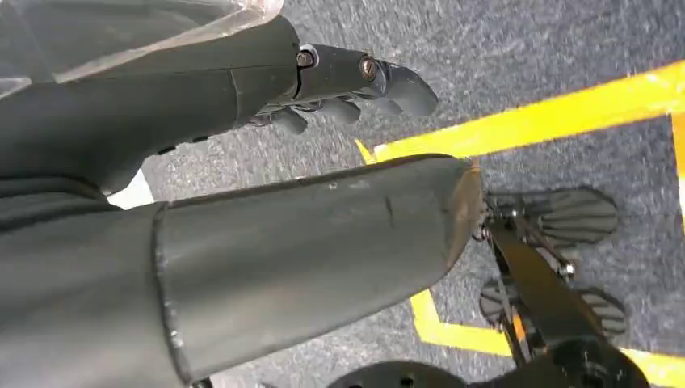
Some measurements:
<question>I'm wondering how far the point at 472,272 is from the point at 659,90.
Options: 8.7 in | 57.7 in | 30.7 in | 16.3 in</question>
<answer>16.3 in</answer>
<question>Estimate the distance between the camera and the point at 452,54.
Options: 22.8 in | 94.1 in | 191.2 in | 46.3 in</question>
<answer>22.8 in</answer>
<question>Distance of the point at 632,266 from the lens?
Options: 33.2 in | 88.8 in | 20.3 in | 54.3 in</question>
<answer>20.3 in</answer>
<question>Depth reading at the point at 659,90?
Options: 9.4 in | 17.1 in</question>
<answer>17.1 in</answer>
<question>Check whether the distance from the camera to the point at 552,197 exceeds 9.5 in.
Options: Yes | No</question>
<answer>Yes</answer>
<question>How far does the point at 452,54 sit from the point at 632,266?
Options: 29.3 in | 16.7 in | 51.3 in</question>
<answer>16.7 in</answer>
